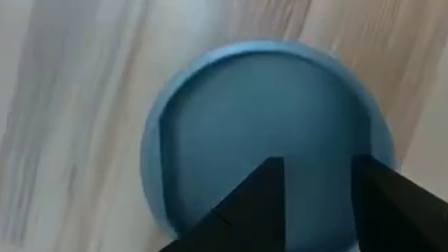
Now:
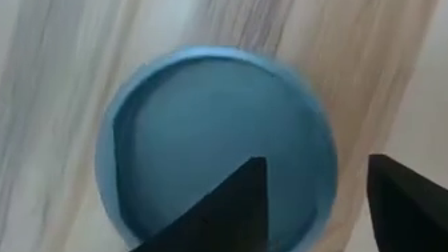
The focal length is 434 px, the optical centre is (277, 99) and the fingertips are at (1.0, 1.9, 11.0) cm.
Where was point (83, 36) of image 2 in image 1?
[106, 5]
